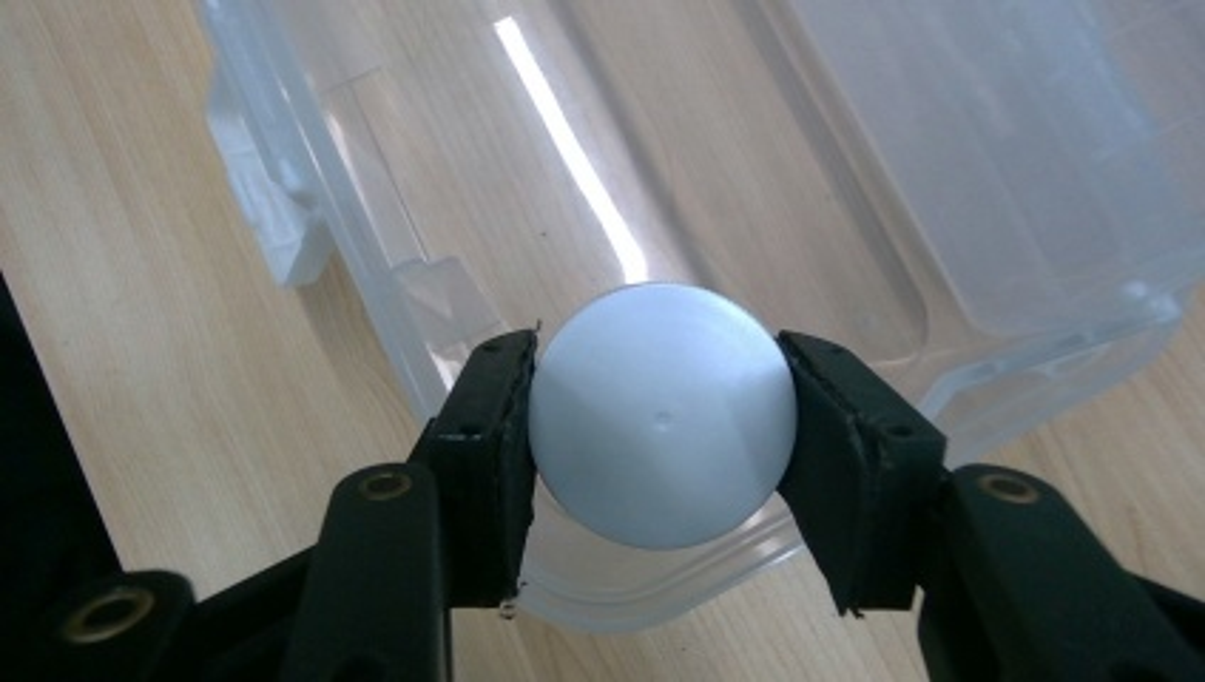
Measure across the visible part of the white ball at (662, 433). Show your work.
Real size ≈ 3.8 cm
Edges: (662, 285), (662, 547)
Size in the image = 547 − 285 = 262 px
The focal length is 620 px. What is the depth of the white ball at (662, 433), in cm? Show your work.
Distance from the camera = focal length × real size / size in the image = 620 × 3.8 / 262 = 9.0 cm
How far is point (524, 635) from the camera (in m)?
0.233
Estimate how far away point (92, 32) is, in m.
0.261
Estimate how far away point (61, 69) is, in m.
0.258
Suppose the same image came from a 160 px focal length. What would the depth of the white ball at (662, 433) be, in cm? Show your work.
Distance from the camera = focal length × real size / size in the image = 160 × 3.8 / 262 = 2.3 cm
